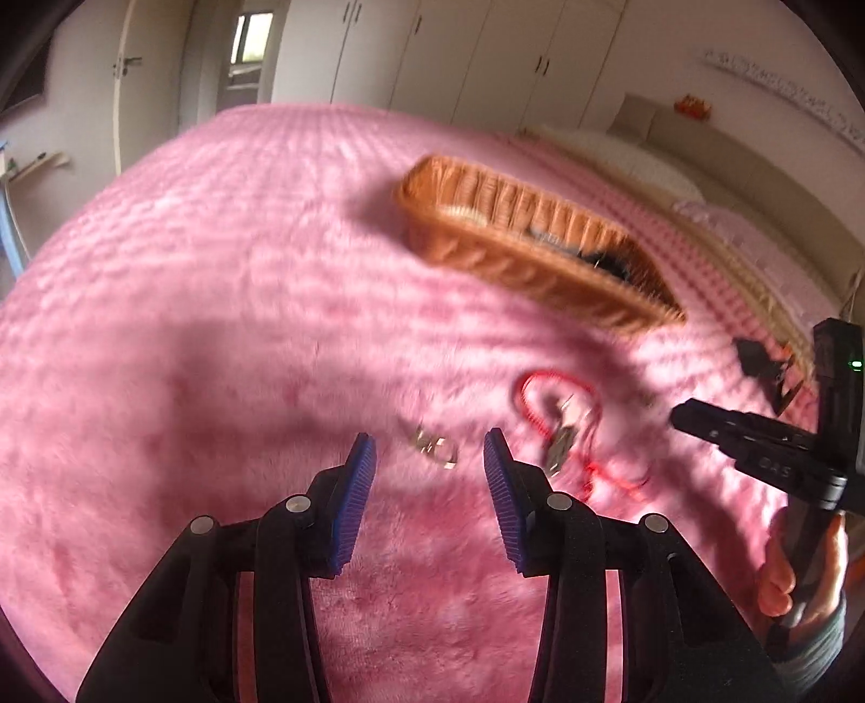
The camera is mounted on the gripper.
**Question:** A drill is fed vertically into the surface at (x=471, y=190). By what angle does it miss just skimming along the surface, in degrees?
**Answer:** 21 degrees

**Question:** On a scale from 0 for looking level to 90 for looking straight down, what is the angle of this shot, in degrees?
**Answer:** 44 degrees

